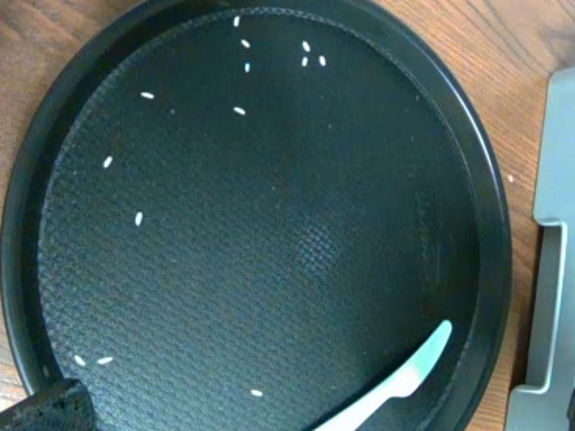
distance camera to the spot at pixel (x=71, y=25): 285mm
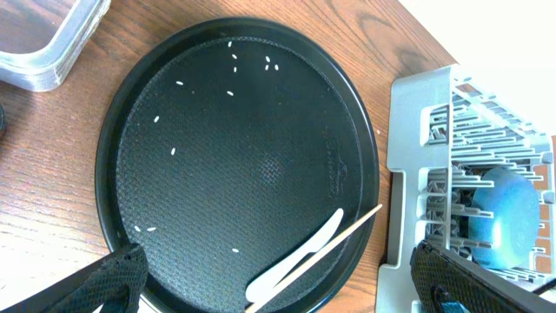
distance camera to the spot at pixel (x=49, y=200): 229mm
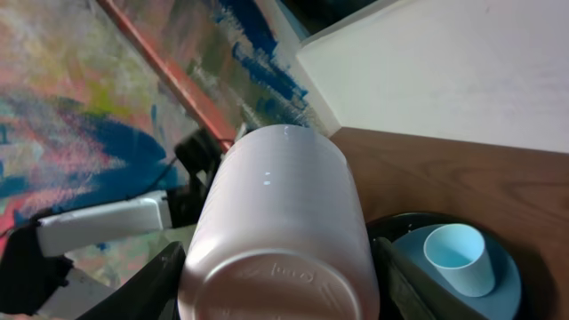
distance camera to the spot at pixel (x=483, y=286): 390mm
